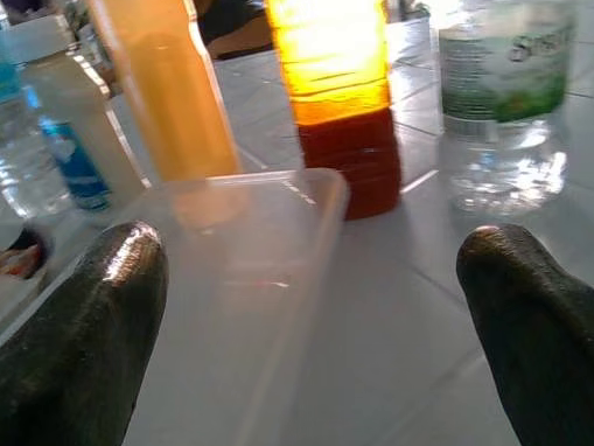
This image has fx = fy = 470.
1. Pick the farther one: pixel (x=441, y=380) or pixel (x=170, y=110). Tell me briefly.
Looks like pixel (x=170, y=110).
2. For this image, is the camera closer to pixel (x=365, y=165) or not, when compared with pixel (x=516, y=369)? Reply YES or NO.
NO.
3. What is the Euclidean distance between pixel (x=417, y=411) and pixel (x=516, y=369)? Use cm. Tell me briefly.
I get 8.7 cm.
